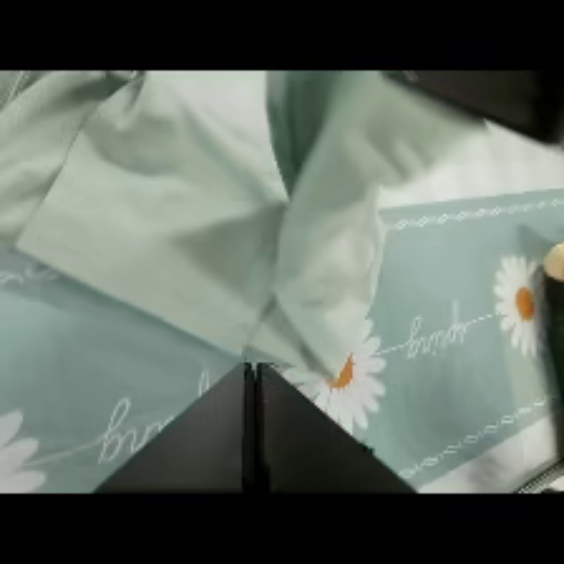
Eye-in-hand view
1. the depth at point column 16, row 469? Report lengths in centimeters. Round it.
35
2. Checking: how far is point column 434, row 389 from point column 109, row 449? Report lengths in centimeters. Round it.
34
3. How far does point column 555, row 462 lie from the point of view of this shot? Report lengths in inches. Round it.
28
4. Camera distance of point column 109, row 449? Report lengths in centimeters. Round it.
39
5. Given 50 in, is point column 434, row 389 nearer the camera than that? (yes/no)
Yes
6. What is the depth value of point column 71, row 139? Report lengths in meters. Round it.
0.41
